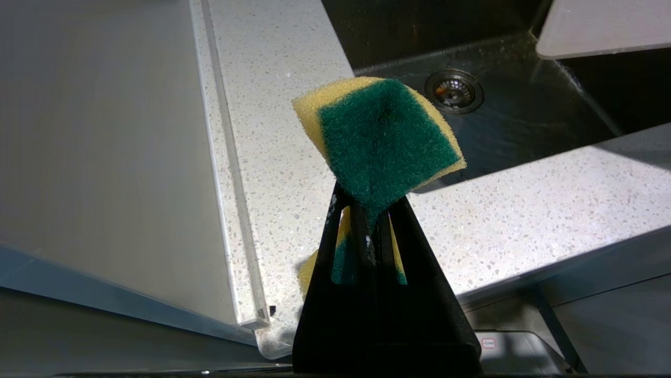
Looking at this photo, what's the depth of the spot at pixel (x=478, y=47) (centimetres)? approx. 73.9 cm
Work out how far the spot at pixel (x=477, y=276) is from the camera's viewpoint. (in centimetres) approx. 25.9 cm
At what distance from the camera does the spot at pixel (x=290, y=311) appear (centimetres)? approx. 25.9 cm
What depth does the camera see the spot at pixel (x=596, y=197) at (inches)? approx. 11.3 in
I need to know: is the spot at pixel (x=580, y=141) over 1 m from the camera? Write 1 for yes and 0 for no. 0
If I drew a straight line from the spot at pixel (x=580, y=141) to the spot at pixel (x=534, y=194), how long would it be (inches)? approx. 18.2 in
